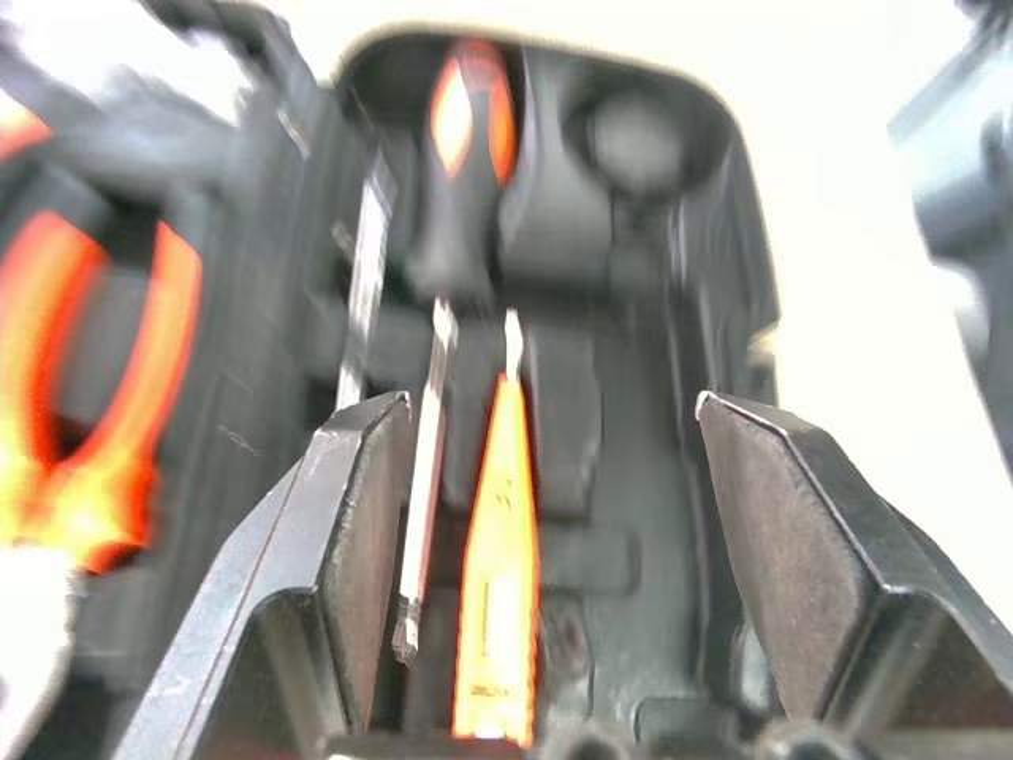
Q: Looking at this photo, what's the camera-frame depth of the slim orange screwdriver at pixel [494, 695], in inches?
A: about 5.6 inches
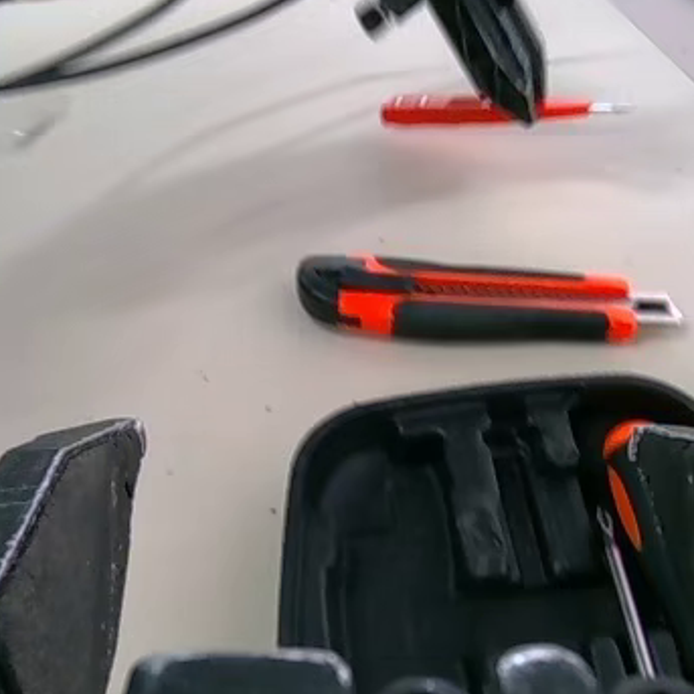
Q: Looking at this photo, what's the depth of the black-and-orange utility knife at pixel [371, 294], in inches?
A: about 12.7 inches
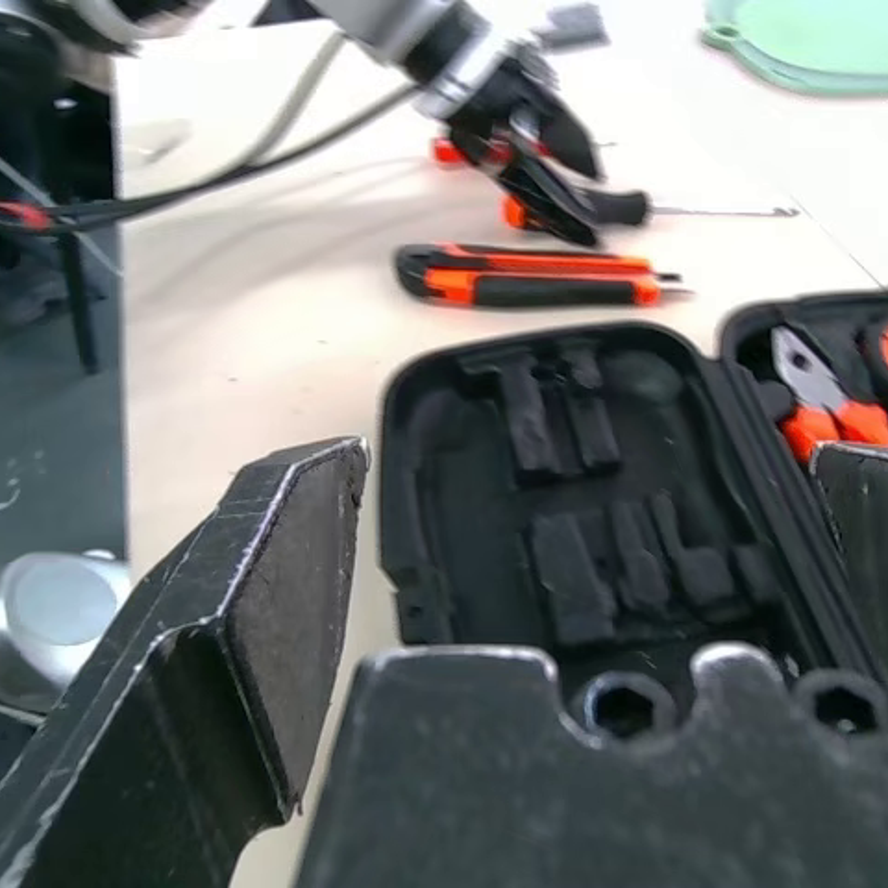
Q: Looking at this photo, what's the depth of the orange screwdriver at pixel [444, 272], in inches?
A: about 14.7 inches
